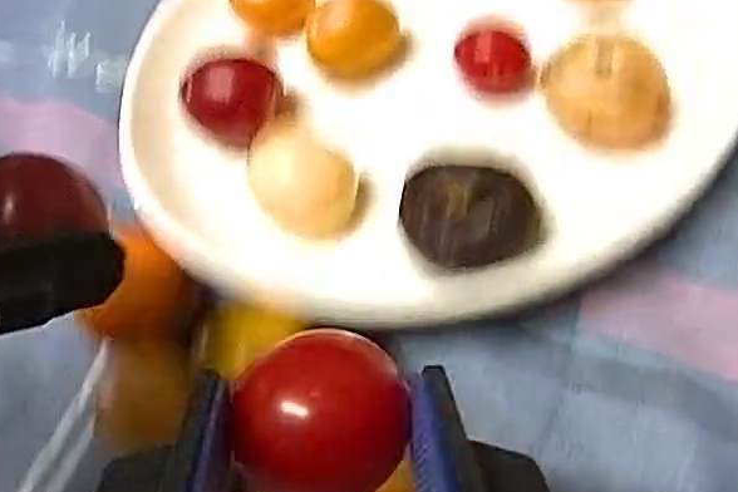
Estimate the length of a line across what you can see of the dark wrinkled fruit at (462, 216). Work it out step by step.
Physical size ~ 4.5 cm
Endpoints: (399, 216), (541, 216)
Size in the image = 541 - 399 = 142 px
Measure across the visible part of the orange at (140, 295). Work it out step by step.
Physical size ~ 3.4 cm
Endpoints: (122, 338), (161, 249)
Size in the image = sqrt((161 - 122)**2 + (338 - 249)**2) = 97 px
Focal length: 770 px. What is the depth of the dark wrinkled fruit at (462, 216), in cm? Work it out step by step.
Depth = focal length * physical size / size in the image = 770 * 4.5 / 142 = 24.4 cm
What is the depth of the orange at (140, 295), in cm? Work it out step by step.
Depth = focal length * physical size / size in the image = 770 * 3.4 / 97 = 27.0 cm
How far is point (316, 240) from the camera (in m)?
0.27
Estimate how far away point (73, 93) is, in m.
0.38
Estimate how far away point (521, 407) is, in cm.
21.8
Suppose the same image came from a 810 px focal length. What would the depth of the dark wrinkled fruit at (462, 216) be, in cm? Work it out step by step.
Depth = focal length * physical size / size in the image = 810 * 4.5 / 142 = 25.7 cm
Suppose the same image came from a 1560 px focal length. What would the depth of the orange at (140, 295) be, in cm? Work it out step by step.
Depth = focal length * physical size / size in the image = 1560 * 3.4 / 97 = 54.7 cm
